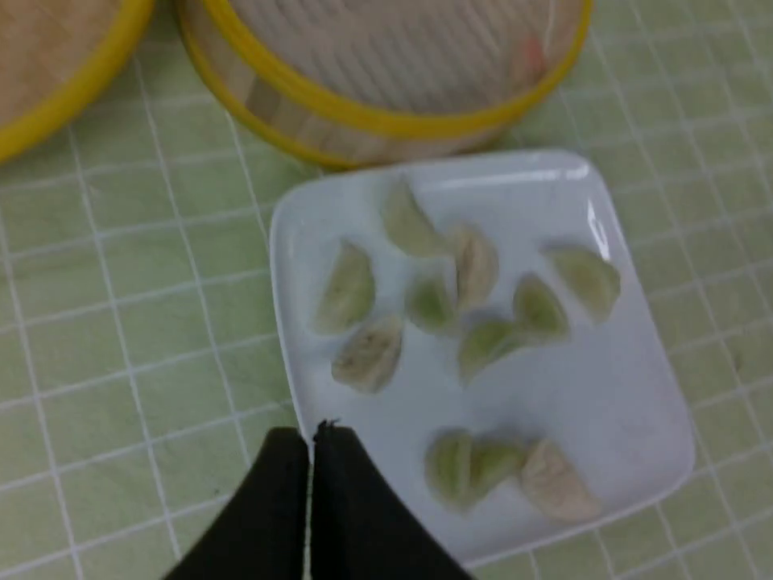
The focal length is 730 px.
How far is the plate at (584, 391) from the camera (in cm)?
42.1
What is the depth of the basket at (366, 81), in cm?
43.2
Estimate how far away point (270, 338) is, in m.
0.41
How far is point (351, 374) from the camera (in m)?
0.39
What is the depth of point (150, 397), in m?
0.39
